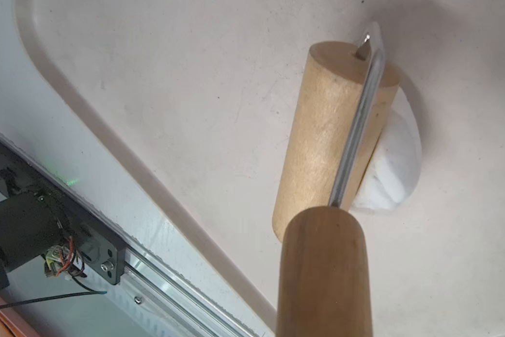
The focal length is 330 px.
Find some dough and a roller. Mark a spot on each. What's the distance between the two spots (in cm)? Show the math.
Dough: pixel (395, 163), depth ≈ 14.5 cm
Roller: pixel (330, 133), depth ≈ 13.3 cm
Gap in the image plane ≈ 3.2 cm
Depth gap = 14.5 - 13.3 = 1.2 cm
Total distance = sqrt(gap in the image plane^2 + depth gap^2) = sqrt(3.2^2 + 1.2^2) = 3.4 cm
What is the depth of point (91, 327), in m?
0.47
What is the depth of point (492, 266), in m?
0.18
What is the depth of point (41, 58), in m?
0.26
